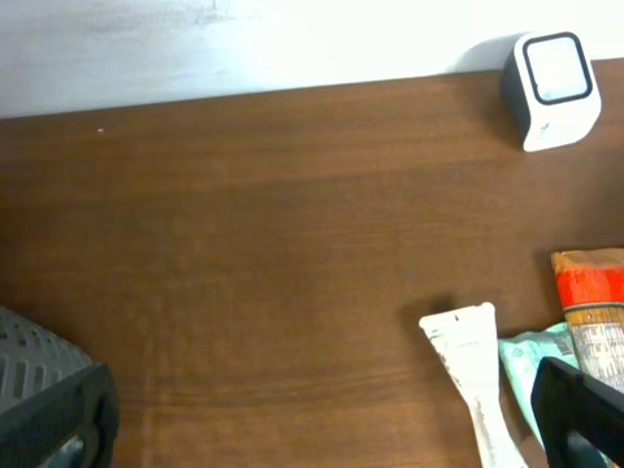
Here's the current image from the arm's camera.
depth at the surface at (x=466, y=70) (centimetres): 60.0
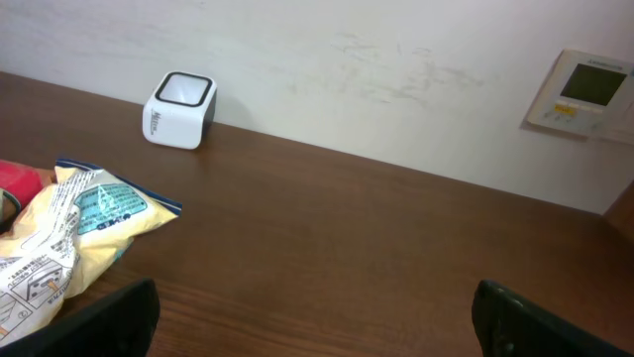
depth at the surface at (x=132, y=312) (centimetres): 8.2
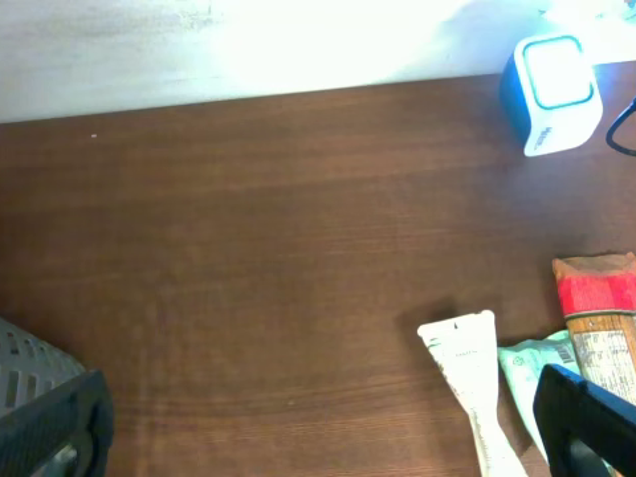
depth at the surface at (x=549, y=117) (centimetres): 49.6
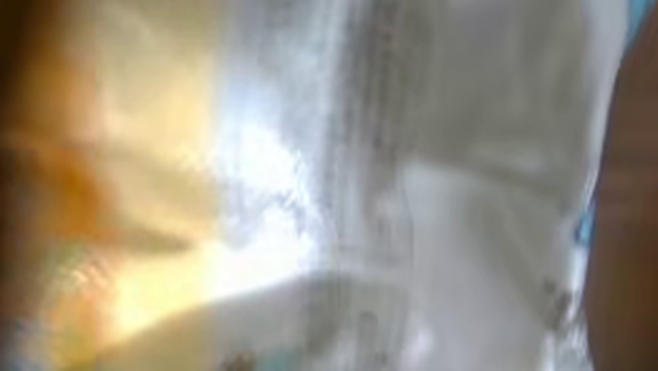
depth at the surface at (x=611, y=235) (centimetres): 23.0
